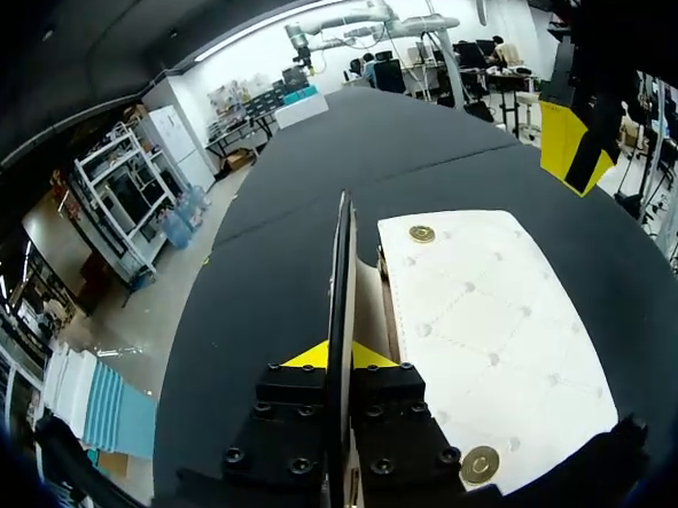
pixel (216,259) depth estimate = 41.7 cm
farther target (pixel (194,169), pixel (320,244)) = pixel (194,169)
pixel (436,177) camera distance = 35.9 cm
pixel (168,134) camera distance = 308.8 cm
